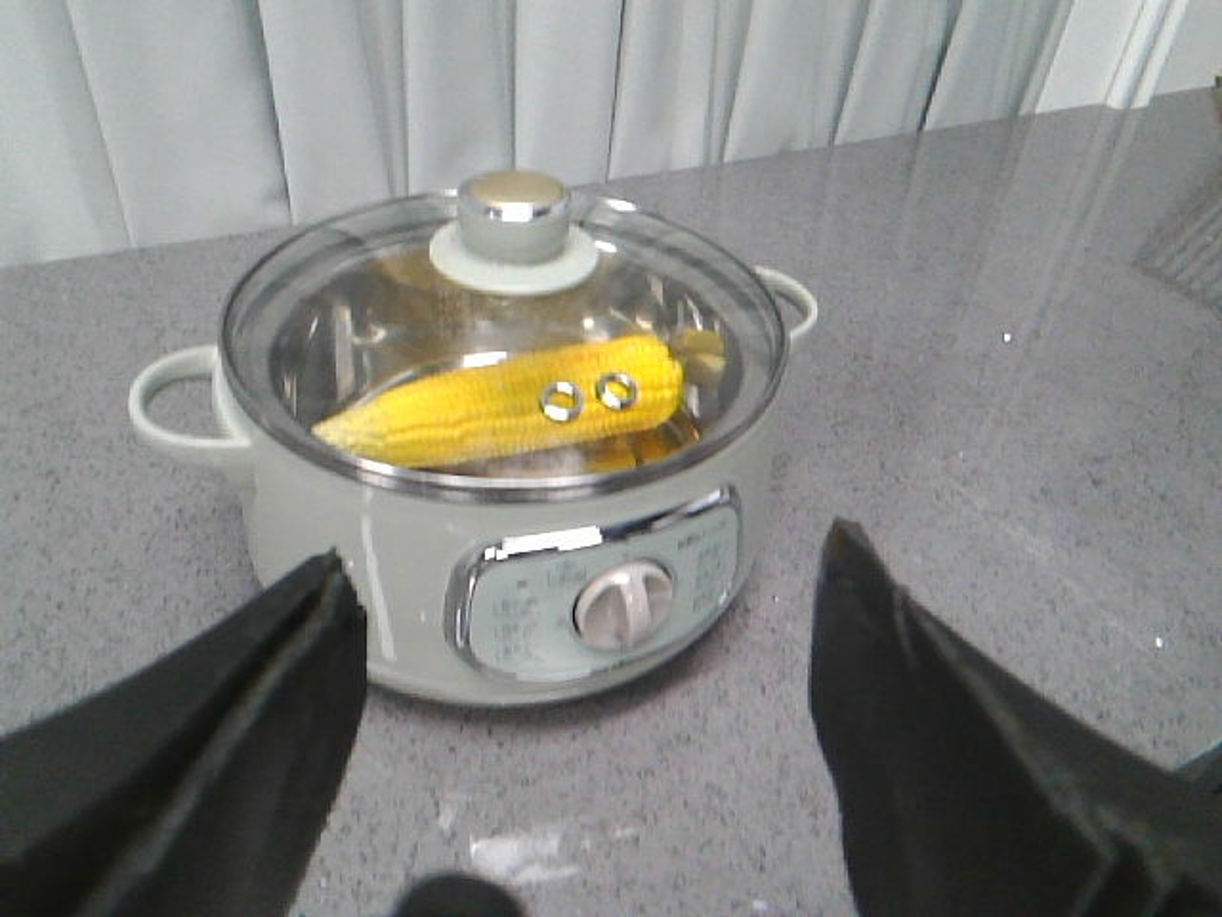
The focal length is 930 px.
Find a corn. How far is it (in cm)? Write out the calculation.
Pixel: (506, 405)
Edge pixels: (492, 364), (509, 456)
Size in pixels = √((509 - 492)² + (456 - 364)²) = 94 px
True size ≈ 4.3 cm
Distance from the camera = focal length × true size / size in pixels = 930 × 4.3 / 94 = 42.5 cm
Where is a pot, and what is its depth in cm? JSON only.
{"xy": [501, 459], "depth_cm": 42.9}
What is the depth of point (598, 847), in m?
0.359
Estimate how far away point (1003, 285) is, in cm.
74.4
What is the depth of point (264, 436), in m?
0.335
